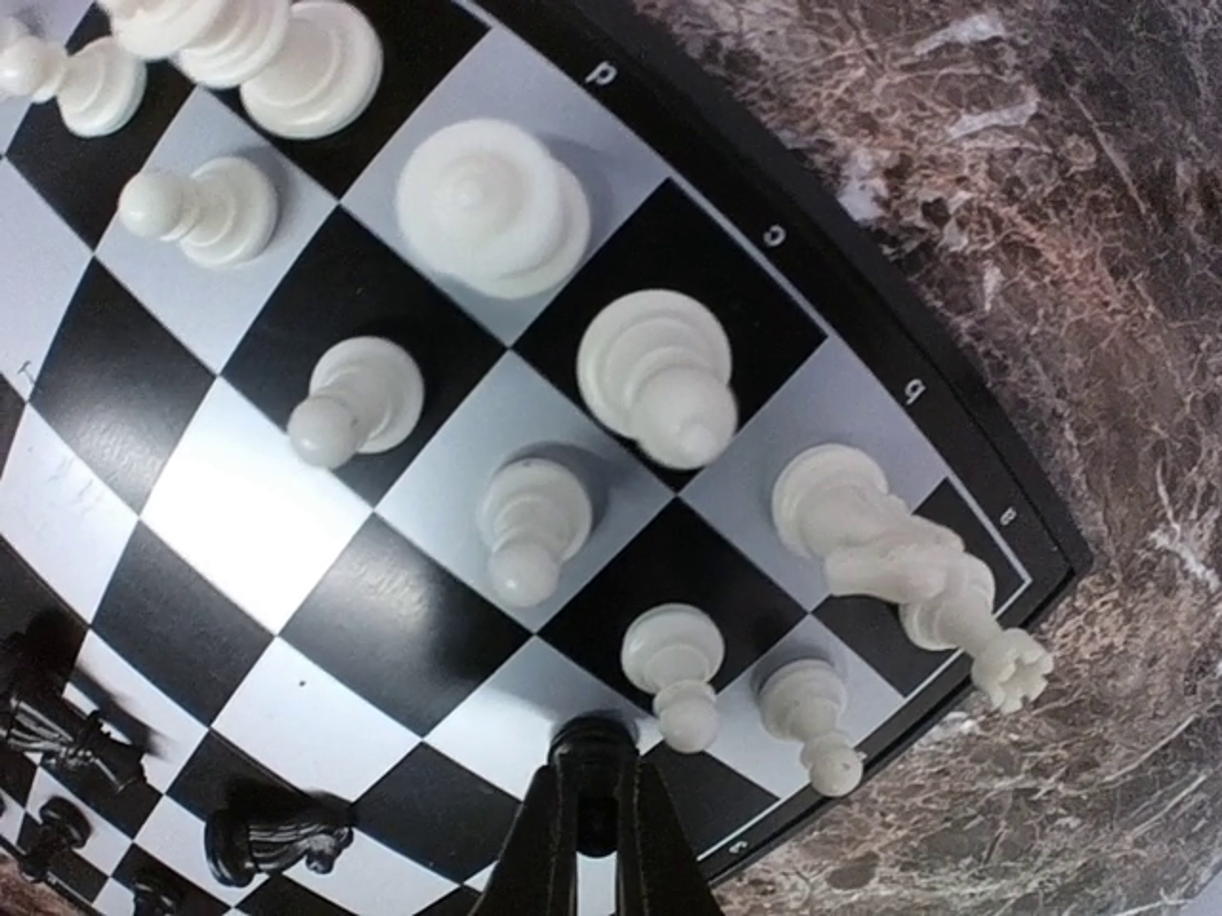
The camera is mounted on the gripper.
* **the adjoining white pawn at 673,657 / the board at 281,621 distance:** 6.4 cm.
